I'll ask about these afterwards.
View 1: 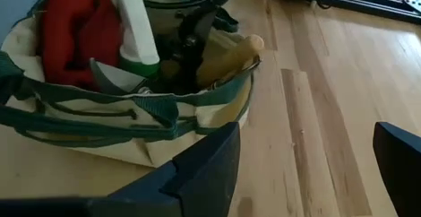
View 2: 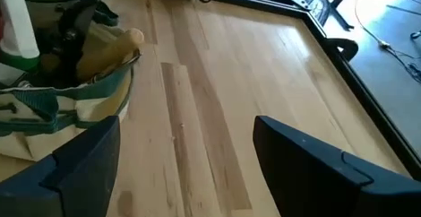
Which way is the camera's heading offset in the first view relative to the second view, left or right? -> left
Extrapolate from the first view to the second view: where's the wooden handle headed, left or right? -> left
